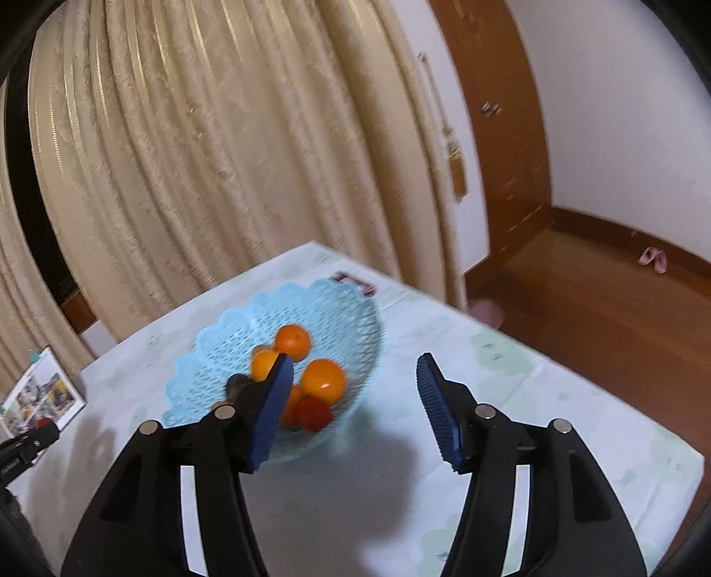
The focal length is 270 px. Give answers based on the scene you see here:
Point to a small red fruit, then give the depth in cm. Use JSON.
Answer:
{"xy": [313, 413], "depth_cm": 17.8}

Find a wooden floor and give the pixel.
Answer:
(600,311)

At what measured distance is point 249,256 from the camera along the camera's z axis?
70.3cm

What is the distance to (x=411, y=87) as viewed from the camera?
67.9cm

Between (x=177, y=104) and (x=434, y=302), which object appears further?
(x=177, y=104)

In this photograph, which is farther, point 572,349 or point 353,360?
point 572,349

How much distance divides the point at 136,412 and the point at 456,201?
1.34 meters

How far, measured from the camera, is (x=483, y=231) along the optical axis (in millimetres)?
1348

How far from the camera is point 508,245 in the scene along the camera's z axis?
5.024 feet

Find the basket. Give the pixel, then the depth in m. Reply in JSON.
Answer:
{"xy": [249, 333], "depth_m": 0.300}

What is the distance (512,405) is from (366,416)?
0.11 m

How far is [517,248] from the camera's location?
62.84 inches

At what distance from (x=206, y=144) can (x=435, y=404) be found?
2.315 ft

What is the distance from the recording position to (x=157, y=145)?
0.52m

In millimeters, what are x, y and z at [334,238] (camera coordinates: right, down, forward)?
(-53, -160, 817)

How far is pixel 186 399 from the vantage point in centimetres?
21.1

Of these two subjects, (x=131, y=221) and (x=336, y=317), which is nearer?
(x=336, y=317)

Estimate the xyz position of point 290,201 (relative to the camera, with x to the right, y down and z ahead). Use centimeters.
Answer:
(-18.7, -27.1, 77.8)

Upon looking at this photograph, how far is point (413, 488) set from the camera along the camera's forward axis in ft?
0.45

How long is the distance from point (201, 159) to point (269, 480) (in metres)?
0.71
